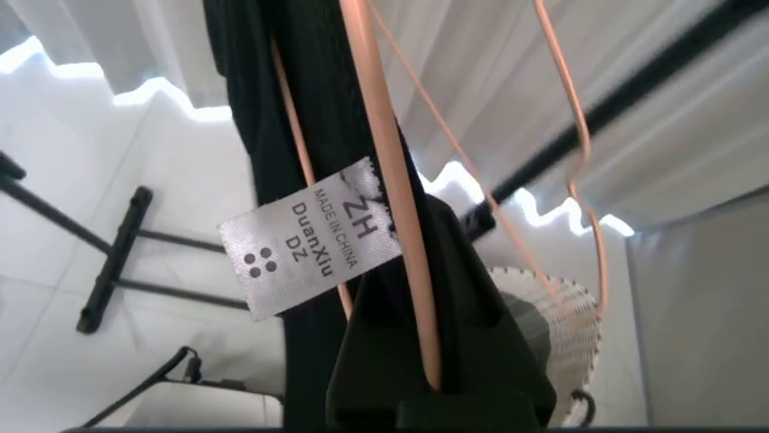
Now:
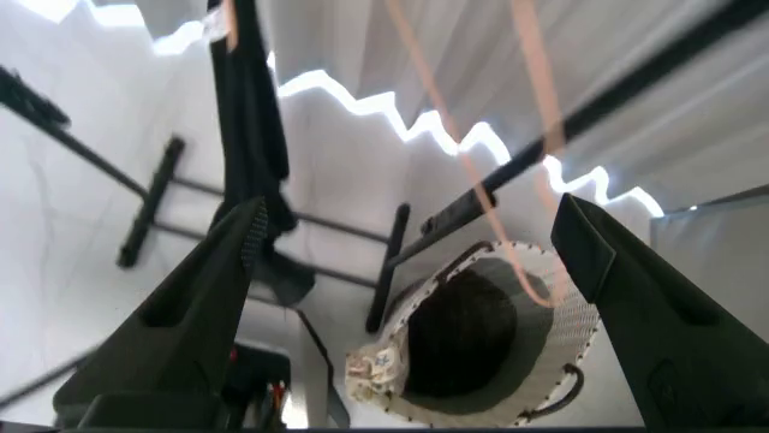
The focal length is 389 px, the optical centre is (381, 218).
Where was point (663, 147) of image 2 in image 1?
[629, 167]
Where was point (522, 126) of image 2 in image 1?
[496, 159]
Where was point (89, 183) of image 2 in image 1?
[45, 243]
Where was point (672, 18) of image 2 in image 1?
[626, 46]
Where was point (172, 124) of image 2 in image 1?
[137, 176]
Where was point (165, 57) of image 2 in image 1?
[129, 108]
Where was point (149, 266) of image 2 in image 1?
[114, 329]
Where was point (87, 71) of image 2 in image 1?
[44, 126]
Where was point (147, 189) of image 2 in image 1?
[111, 245]
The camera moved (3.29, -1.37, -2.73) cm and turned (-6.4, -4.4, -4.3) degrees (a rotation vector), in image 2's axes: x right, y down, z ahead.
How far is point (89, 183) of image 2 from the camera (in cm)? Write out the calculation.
Same point in image 1: (45, 243)
Lens distortion: small
With the camera's turn undone = (45, 243) rotated by (6.4, 4.4, 4.3) degrees = (94, 177)
Parallax in y = 177 - 183 = -6 px, too small to triangulate
Depth ≈ 110.4 cm
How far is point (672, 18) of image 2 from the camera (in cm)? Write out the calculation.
Same point in image 1: (626, 46)
Lens distortion: small
With the camera's turn undone = (626, 46) rotated by (6.4, 4.4, 4.3) degrees = (702, 2)
Parallax in x = 702 - 672 = 30 px
Pixels from centre = 702 - 381 = 321 px
Depth = (focal length × move right - pixels from centre × move ahead) / parallax = (389 × 3.29 - 321 × (-2.73)) / 30 = (1279.81 - (-876.33)) / 30 = 2156.14 / 30 = 71.9 cm
